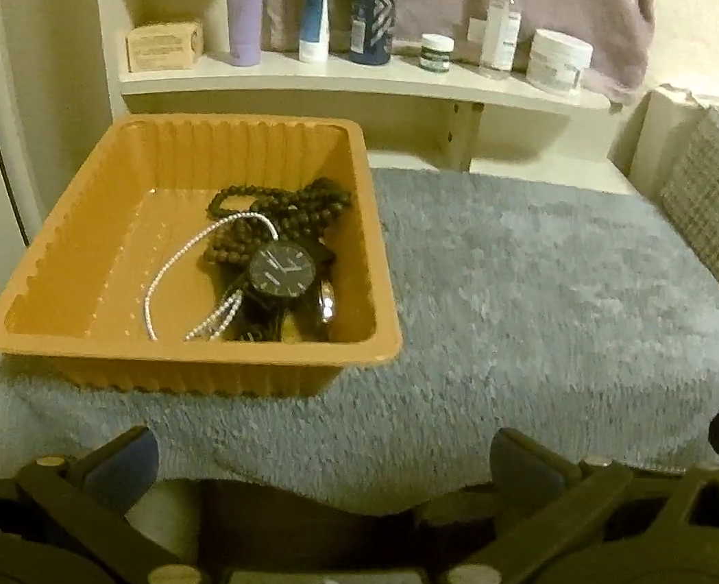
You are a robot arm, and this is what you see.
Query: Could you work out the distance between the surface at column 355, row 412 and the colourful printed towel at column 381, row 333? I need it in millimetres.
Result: No colourful printed towel in view, so I can't say.
Query: Does this frame include the white shelf? (Y/N)
Result: Y
Query: Where in the image do you see the orange plastic tray, and how far from the camera (in millimetres)?
Result: column 79, row 258, 289 millimeters
Query: Distance, the surface at column 332, row 174 to the black wristwatch at column 282, row 273? I need it in millimetres.
Result: roughly 144 millimeters
Query: Estimate how far the surface at column 86, row 222 lies from the surface at column 286, row 443 in the physical scene. I need it in millimetres.
Result: I get 196 millimeters.
Query: The grey towel at column 531, row 312 to the surface at column 672, row 215, how far? I need it in millimetres.
Result: Around 280 millimeters, point to point.
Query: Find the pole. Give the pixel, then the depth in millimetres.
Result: I can't find the pole in this picture.
Query: Tell me the distance from the viewpoint to the surface at column 157, row 367. I need it in millimetres.
Result: Approximately 237 millimeters.
